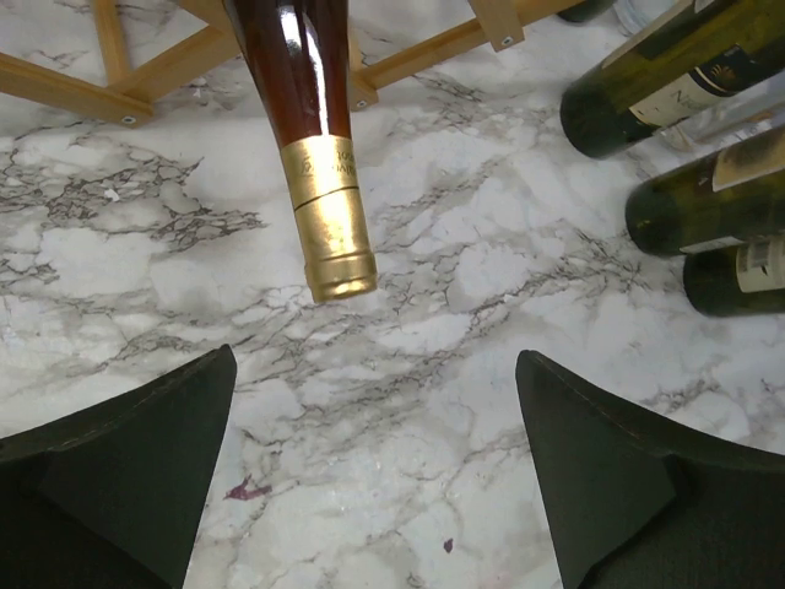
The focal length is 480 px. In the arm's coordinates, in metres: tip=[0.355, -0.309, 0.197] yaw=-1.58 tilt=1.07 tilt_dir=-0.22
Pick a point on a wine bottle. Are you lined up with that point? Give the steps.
Wine bottle: pixel (309, 135)
Where the gripper would land if lowered straight down: (285, 369)
Error right in the picture ≈ -0.018 m, ignoring height (the point only appears right of the landing spot because of the viewpoint)
Error up in the picture ≈ 0.086 m
Picture right, in the arm's axes = (cos(yaw), sin(yaw)) = (cos(-1.58), sin(-1.58)) = (-0.009, -1.000)
Picture up, in the arm's axes = (-sin(yaw), cos(yaw)) = (1.000, -0.009)
Move = error right · picture right + error up · picture up = -0.018 · (-0.009, -1.000) + 0.086 · (1.000, -0.009) = (0.086, 0.017) m
Goal = tip + move = (0.355, -0.309) + (0.086, 0.017) = (0.441, -0.292) m
Distance to move = √(0.086² + 0.017²) = 0.088 m
Lined up (within 0.02 m)? 0.088 ≥ 0.02, so no
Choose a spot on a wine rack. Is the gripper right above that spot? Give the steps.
Wine rack: pixel (61, 87)
Where the gripper would land if lowered straight down: (285, 369)
Error right in the picture ≈ -0.126 m
Error up in the picture ≈ 0.140 m
Picture right, in the arm's axes = (cos(yaw), sin(yaw)) = (cos(-1.58), sin(-1.58)) = (-0.009, -1.000)
Picture up, in the arm's axes = (-sin(yaw), cos(yaw)) = (1.000, -0.009)
Move = error right · picture right + error up · picture up = -0.126 · (-0.009, -1.000) + 0.140 · (1.000, -0.009) = (0.141, 0.125) m
Goal = tip + move = (0.355, -0.309) + (0.141, 0.125) = (0.496, -0.184) m
Distance to move = √(0.141² + 0.125²) = 0.188 m
Lined up (within 0.02 m)? 0.188 ≥ 0.02, so no
